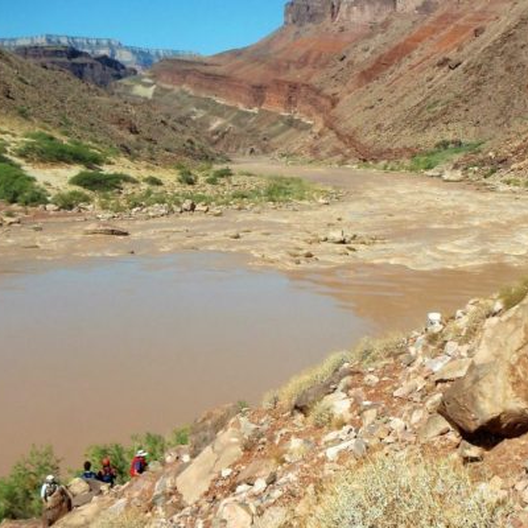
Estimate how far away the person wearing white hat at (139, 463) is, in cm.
778.1
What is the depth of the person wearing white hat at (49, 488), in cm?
746.5
